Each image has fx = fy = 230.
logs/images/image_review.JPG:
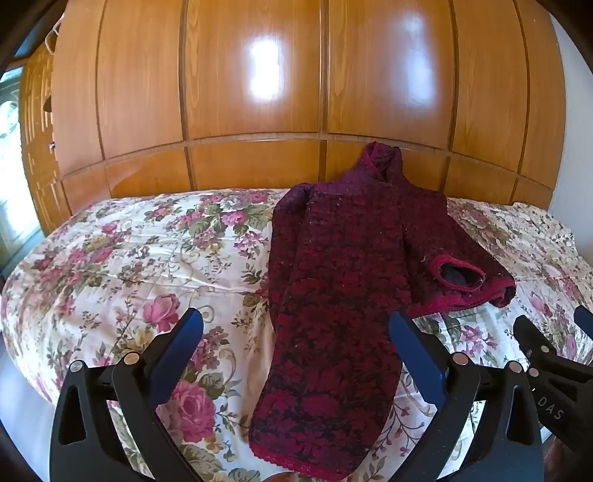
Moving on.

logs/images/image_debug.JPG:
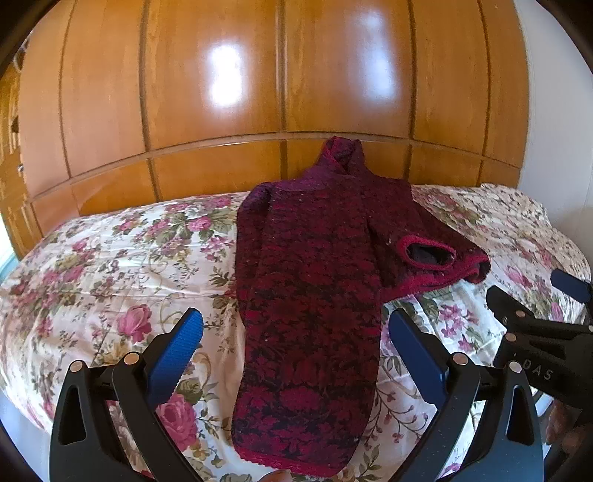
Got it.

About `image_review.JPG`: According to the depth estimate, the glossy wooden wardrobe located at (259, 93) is 19.1 inches from the camera.
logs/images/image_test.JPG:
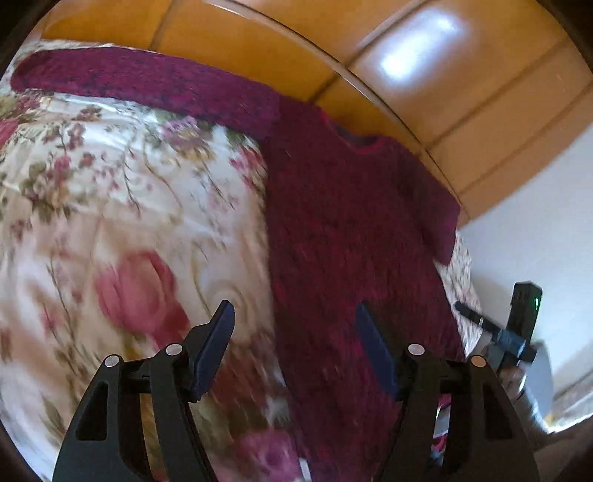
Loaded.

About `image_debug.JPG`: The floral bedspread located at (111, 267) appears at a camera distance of 12.2 inches.
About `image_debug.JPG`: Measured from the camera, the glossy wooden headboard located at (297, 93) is 19.4 inches away.
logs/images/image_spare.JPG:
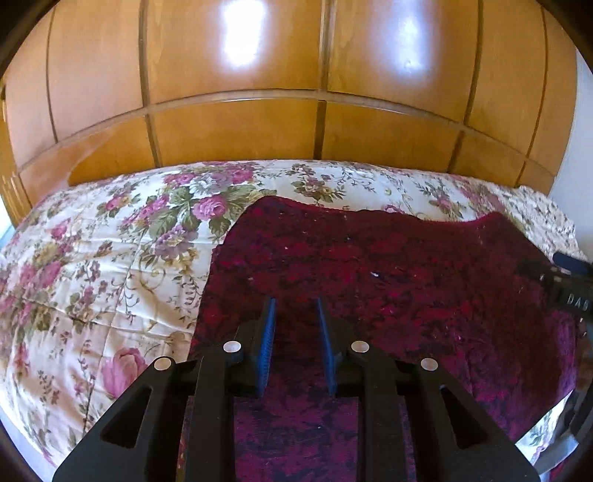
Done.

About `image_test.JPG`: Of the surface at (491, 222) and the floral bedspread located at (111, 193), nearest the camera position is the floral bedspread located at (111, 193).
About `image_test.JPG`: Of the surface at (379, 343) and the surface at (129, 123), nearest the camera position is the surface at (379, 343).
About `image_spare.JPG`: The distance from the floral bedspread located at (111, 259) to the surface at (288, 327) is 10.3 inches.
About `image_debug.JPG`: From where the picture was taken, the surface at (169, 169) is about 22.0 inches away.
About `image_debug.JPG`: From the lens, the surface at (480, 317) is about 7.6 inches away.
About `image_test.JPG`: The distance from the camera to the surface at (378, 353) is 3.2 inches.
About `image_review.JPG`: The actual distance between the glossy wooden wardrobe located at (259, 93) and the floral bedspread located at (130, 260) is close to 19.4 inches.
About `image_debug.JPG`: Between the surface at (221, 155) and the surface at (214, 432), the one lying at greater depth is the surface at (221, 155).
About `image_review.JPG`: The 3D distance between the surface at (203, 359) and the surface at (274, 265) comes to 5.7 inches.
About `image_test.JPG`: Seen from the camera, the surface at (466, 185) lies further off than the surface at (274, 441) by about 25.8 inches.
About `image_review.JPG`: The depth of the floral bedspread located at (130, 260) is 13.1 inches.
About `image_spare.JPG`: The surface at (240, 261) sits 6.1 inches from the camera.
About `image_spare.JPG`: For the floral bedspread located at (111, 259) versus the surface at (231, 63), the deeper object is the surface at (231, 63).
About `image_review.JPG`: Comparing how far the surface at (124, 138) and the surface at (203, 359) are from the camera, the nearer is the surface at (203, 359).
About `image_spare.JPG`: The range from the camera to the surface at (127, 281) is 8.3 inches.
